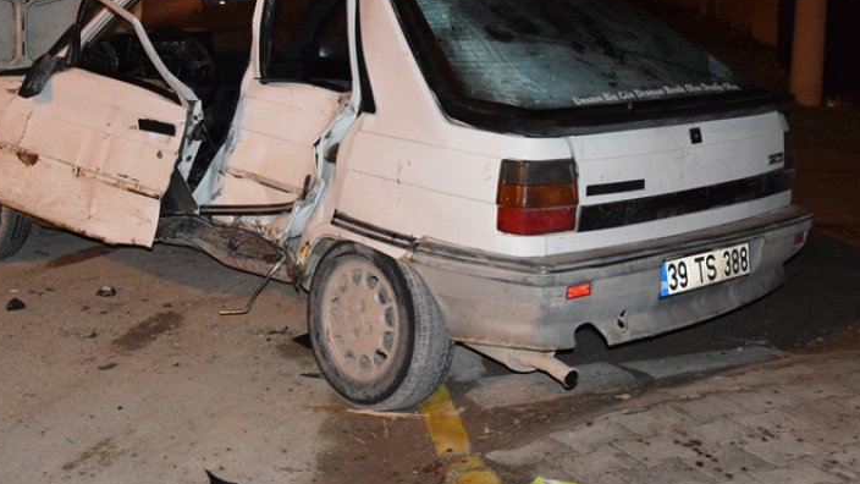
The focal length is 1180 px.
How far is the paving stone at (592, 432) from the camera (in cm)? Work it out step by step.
Edge pixels: (554, 438), (631, 427)
Real size ~ 27.1 cm
Size in pixels = sqrt((631 - 554)**2 + (438 - 427)**2) = 78 px
Distance = focal length * real size / size in pixels = 1180 * 27.1 / 78 = 410.0 cm
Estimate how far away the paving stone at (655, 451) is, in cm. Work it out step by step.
Edge pixels: (606, 447), (704, 447)
Real size ~ 32.9 cm
Size in pixels = 704 - 606 = 98 px
Distance = focal length * real size / size in pixels = 1180 * 32.9 / 98 = 396.1 cm
